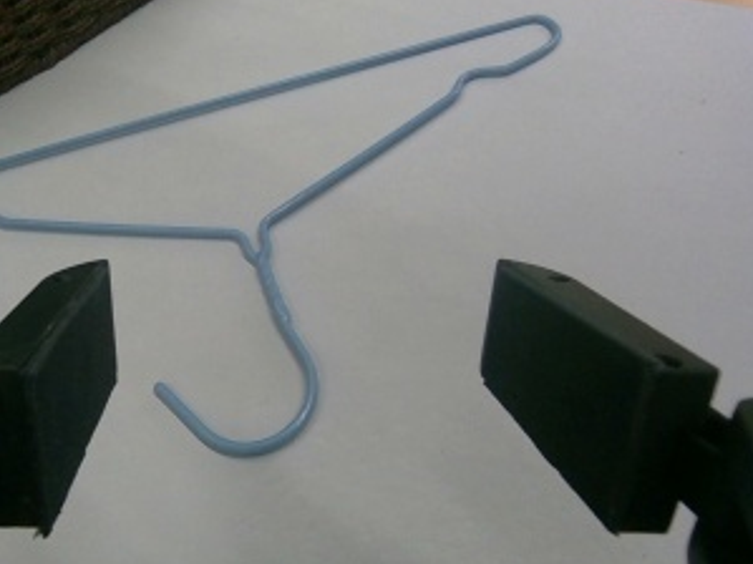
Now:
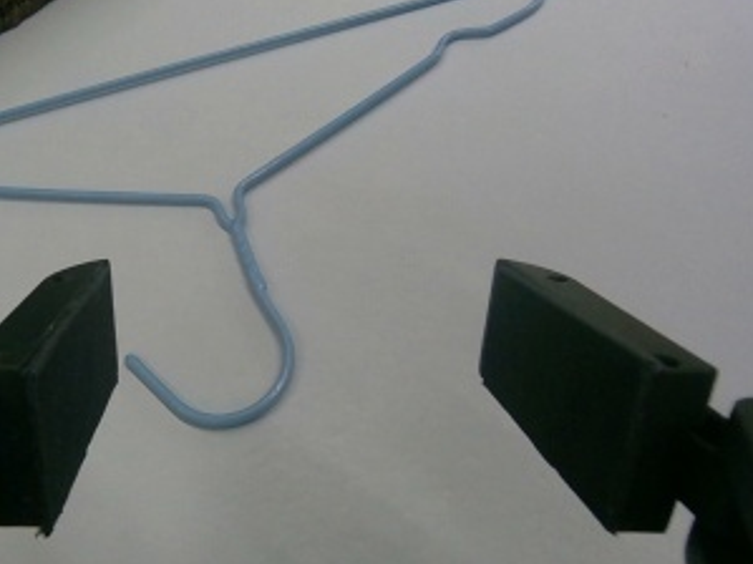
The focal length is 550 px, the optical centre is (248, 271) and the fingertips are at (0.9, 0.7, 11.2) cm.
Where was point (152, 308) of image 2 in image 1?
[180, 338]
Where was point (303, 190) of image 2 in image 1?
[326, 224]
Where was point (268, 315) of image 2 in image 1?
[293, 346]
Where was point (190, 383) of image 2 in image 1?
[216, 412]
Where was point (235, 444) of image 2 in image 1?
[260, 472]
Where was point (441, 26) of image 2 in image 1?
[460, 65]
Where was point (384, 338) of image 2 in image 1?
[405, 369]
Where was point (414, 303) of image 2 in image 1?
[434, 335]
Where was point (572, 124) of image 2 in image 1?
[589, 160]
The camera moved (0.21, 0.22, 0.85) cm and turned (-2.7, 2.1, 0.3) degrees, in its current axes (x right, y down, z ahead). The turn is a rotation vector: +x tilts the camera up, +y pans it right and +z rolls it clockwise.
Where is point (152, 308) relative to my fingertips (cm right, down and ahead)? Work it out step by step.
Same point in image 1: (180, 338)
Lens distortion: small
With the camera's turn undone = (180, 338) rotated by (2.7, -2.1, -0.3) degrees = (160, 313)
Disparity in x = 160 - 152 = 8 px, too small to triangulate
Depth: about 21.3 cm
Right of the camera = (x - centre x) * depth / focal length = (152 - 248) * 21.3 / 550 = -3.7 cm
Down from the camera = (y - centre y) * depth / focal length = (308 - 271) * 21.3 / 550 = 1.4 cm
Offset = (right, down, depth) - fingertips = (-3.7, 1.4, 21.3) - (0.9, 0.7, 11.2) = (-4.6, 0.7, 10.1) cm
Is that point where the fingertips would close? no
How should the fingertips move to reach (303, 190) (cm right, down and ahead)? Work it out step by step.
Same point in image 1: (326, 224)
Lens distortion: small
With the camera's turn undone = (326, 224) rotated by (2.7, -2.1, -0.3) degrees = (306, 198)
Disparity in y = 198 - 190 = 8 px, too small to triangulate
Depth: about 23.7 cm
Right of the camera = (x - centre x) * depth / focal length = (303 - 248) * 23.7 / 550 = 2.4 cm
Down from the camera = (y - centre y) * depth / focal length = (190 - 271) * 23.7 / 550 = -3.5 cm
Offset = (right, down, depth) - fingertips = (2.4, -3.5, 23.7) - (0.9, 0.7, 11.2) = (1.5, -4.2, 12.5) cm
Is that point where the fingertips would close? no
